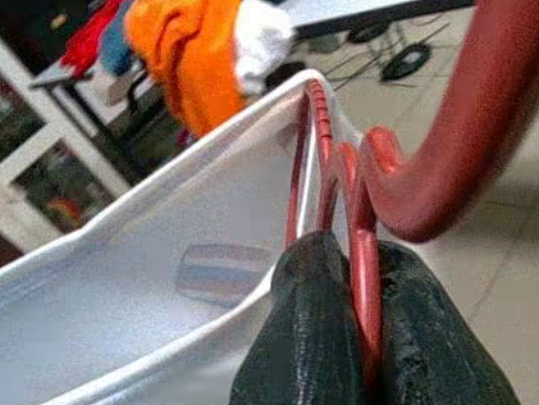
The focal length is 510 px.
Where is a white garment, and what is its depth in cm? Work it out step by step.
Position in the image: (264, 32)
Edge pixels: (245, 95), (271, 4)
Span in the image = sqrt((271 - 245)**2 + (95 - 4)**2) = 95 px
Real span ~ 12.6 cm
Distance = focal length * real span / span in the image = 510 * 12.6 / 95 = 67.6 cm
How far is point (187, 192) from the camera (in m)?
0.20
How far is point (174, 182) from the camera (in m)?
0.20
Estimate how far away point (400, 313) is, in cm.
6.8
